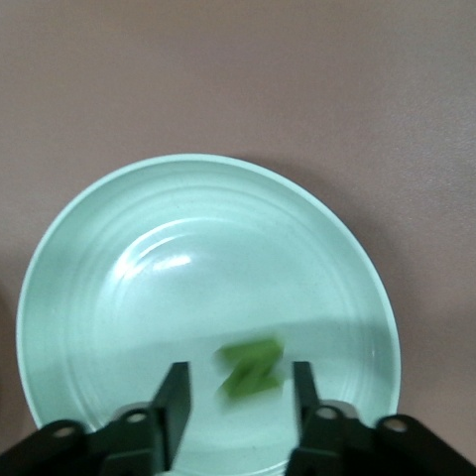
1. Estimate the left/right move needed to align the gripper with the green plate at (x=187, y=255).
left 3.1 cm
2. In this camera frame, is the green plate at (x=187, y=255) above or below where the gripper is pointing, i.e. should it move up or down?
up
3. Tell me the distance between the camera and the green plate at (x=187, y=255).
21.0 cm
